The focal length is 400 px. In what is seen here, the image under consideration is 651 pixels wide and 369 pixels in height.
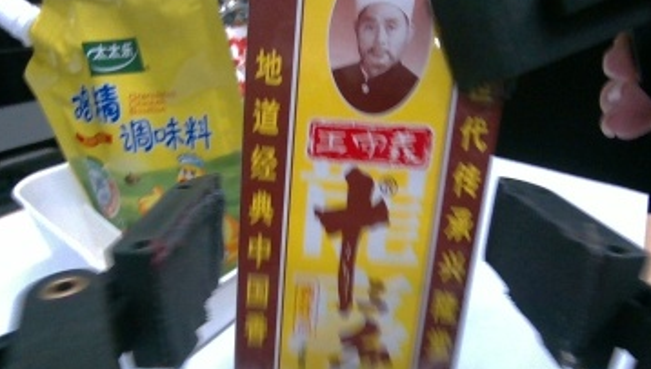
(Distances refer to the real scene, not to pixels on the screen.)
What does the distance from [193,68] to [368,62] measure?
6.51 inches

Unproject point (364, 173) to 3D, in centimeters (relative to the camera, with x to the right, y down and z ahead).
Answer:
(0.8, -0.2, 7.8)

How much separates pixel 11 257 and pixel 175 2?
10.86 inches

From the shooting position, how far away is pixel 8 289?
29.4 cm

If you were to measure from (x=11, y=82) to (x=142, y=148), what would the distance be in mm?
1734

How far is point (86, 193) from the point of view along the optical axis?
0.281 meters

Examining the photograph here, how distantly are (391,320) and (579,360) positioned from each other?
34 millimetres

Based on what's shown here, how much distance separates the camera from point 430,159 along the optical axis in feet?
0.255

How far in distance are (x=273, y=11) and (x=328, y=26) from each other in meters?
0.011

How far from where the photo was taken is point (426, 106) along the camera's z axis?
0.254 ft

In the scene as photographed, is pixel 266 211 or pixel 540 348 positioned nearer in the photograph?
pixel 266 211

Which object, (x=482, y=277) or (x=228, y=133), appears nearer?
(x=228, y=133)

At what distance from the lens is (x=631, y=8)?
0.083 m

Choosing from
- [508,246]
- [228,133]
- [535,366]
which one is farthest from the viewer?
[535,366]

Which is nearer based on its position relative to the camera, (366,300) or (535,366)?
(366,300)

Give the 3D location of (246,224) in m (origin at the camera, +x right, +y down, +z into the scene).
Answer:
(-0.016, 0.008, 0.082)

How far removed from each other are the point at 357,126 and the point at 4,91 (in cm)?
193.0

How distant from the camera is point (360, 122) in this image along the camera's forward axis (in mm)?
78

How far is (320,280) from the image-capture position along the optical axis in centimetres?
8.2

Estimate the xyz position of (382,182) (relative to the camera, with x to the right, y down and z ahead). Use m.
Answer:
(0.011, 0.000, 0.078)

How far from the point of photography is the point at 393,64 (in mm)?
77

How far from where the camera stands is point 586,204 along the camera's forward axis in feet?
1.383

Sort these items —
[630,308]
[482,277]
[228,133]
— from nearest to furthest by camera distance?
[630,308] → [228,133] → [482,277]
